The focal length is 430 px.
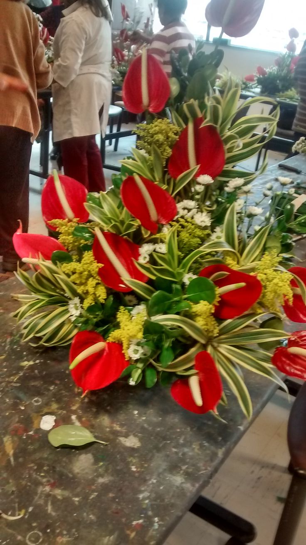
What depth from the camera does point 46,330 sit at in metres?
0.73

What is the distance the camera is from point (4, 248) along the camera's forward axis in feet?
7.13

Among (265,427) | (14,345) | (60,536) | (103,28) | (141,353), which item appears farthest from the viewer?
(103,28)

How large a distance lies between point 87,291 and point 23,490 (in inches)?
11.8

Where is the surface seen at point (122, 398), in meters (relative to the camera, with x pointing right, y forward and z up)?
(-0.05, 0.69, -0.20)

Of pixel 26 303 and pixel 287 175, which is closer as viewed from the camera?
pixel 26 303

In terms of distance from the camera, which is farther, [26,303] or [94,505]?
[26,303]

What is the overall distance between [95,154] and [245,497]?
86.5 inches

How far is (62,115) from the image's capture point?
2535 millimetres

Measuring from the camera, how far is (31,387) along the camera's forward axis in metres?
0.69

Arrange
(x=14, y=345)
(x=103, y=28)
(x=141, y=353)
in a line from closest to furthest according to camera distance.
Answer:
(x=141, y=353)
(x=14, y=345)
(x=103, y=28)

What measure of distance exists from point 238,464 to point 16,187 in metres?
1.55

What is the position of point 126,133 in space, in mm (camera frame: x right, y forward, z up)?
(-255, 4051, 1320)

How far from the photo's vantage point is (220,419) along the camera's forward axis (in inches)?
25.0

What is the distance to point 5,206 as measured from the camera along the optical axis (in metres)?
2.08

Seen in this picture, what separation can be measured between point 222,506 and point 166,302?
0.89 meters

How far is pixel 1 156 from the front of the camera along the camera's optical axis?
1.92 m

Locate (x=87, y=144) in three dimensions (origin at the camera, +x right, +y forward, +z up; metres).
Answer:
(-0.42, 2.72, 0.82)

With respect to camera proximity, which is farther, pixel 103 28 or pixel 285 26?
pixel 285 26

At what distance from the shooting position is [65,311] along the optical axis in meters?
0.74

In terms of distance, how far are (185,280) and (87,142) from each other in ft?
7.38

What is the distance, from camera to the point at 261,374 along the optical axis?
2.15ft

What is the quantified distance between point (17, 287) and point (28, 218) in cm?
150
